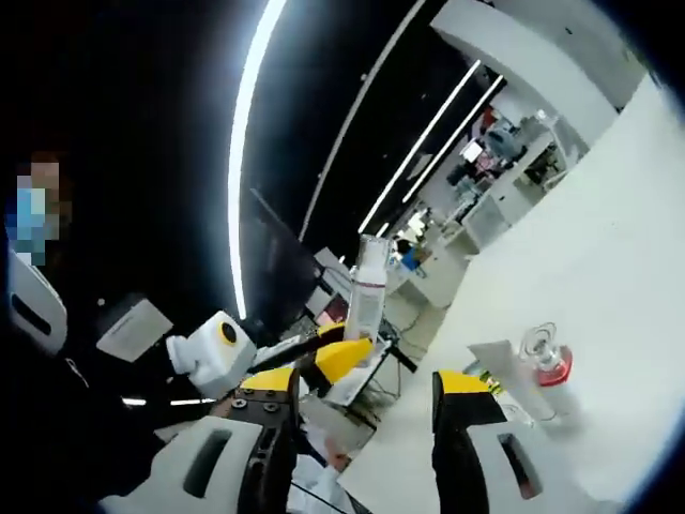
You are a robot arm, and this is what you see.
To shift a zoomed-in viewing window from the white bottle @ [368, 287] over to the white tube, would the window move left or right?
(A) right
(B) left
(A)
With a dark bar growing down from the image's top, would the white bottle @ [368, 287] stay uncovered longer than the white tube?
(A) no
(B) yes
(A)
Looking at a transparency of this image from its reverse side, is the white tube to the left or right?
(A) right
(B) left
(B)
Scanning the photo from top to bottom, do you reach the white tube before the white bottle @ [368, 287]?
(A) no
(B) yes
(A)
